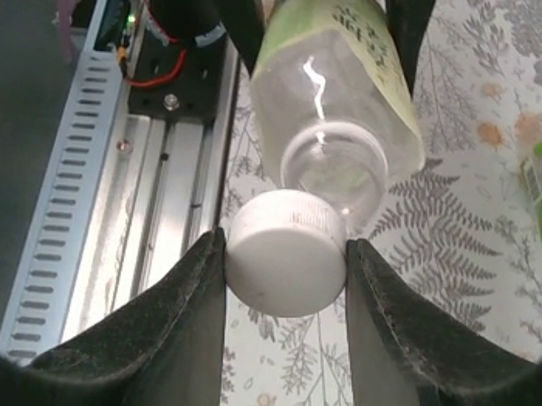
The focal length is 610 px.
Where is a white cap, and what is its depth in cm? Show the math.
Location: (287, 240)
Edge pixels: (286, 191), (286, 316)
Apparent size = 316 - 191 = 125 px
Physical size ~ 3.0 cm
Distance = focal length * physical size / apparent size = 610 * 3.0 / 125 = 14.6 cm
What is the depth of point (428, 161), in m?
0.485
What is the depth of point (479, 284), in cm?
44.1
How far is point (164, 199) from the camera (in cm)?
45.5
